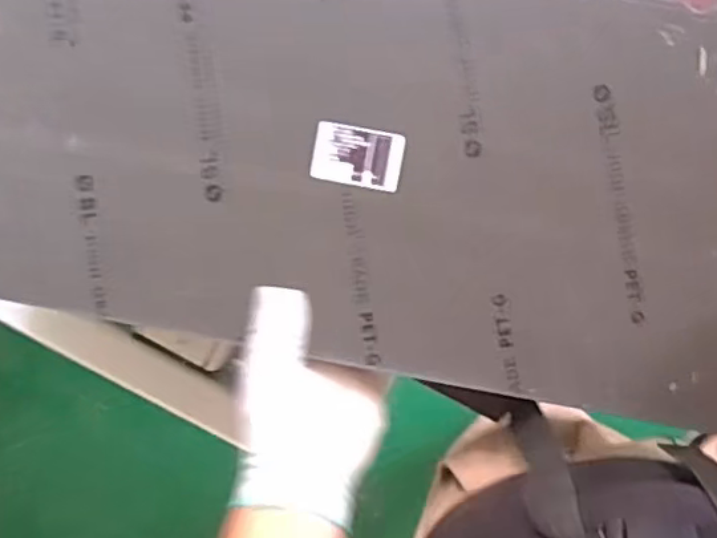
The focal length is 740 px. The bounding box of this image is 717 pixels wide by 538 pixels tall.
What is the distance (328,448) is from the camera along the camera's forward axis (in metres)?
0.538

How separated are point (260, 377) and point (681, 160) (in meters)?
0.328

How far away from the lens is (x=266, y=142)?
1.836 feet

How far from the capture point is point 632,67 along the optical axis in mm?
488

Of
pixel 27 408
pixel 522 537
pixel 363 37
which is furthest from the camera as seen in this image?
pixel 27 408

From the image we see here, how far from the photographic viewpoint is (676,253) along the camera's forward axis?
1.614ft

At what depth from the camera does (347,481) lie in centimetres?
53.6

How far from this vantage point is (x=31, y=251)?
603 mm

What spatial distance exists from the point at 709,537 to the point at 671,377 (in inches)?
5.53

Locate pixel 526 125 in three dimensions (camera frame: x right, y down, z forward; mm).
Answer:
(119, -102, 512)

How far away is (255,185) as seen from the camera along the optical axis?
564 mm

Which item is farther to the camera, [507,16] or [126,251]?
[126,251]

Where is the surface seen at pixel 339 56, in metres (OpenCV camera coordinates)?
(-0.012, -0.154, 0.545)

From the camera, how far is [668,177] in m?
0.492

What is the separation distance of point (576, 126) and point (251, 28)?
24.6cm

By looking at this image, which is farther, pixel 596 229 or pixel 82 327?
pixel 82 327

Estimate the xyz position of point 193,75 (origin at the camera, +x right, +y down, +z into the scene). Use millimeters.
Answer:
(-116, -142, 572)

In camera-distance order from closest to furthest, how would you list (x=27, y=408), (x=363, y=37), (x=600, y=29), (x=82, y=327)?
(x=600, y=29) < (x=363, y=37) < (x=82, y=327) < (x=27, y=408)

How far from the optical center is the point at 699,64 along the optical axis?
477mm

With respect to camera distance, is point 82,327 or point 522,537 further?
point 82,327

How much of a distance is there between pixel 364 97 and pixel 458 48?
3.02 inches

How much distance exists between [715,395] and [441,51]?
311 mm

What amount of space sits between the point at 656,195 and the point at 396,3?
23.2 cm
